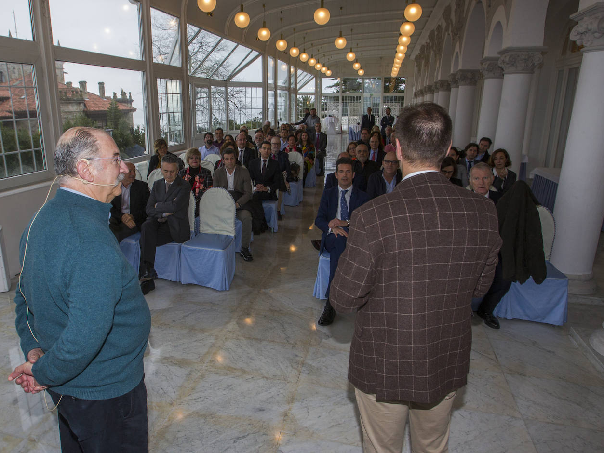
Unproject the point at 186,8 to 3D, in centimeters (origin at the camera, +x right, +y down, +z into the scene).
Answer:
(-261, -492, 943)

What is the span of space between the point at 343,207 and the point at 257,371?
188 cm

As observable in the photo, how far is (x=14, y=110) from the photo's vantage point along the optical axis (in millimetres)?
5135

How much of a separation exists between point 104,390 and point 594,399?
10.9 ft

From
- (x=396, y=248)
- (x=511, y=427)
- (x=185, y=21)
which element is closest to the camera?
(x=396, y=248)

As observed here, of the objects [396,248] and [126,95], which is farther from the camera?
[126,95]

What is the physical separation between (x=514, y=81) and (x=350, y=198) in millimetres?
3727

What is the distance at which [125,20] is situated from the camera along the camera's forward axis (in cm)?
756

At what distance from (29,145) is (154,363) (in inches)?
150

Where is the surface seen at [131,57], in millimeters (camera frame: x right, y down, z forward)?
(-3199, -3174, 7805)

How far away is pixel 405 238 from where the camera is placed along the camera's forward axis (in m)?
1.43

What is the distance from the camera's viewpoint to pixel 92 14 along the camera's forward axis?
662 cm

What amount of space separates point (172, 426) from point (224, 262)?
2.13m

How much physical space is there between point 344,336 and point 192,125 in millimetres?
8374

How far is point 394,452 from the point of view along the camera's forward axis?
1805 mm

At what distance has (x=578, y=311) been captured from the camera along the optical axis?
4477 millimetres

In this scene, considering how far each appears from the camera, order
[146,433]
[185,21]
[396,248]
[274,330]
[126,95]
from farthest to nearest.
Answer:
1. [185,21]
2. [126,95]
3. [274,330]
4. [146,433]
5. [396,248]

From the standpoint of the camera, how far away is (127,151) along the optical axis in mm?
8039

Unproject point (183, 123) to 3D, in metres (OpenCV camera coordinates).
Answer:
(-2.90, -2.51, 10.20)

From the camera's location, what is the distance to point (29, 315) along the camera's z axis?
1.64 metres

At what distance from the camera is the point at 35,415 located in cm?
274

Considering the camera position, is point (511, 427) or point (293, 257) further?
point (293, 257)

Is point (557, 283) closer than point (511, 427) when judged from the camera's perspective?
No
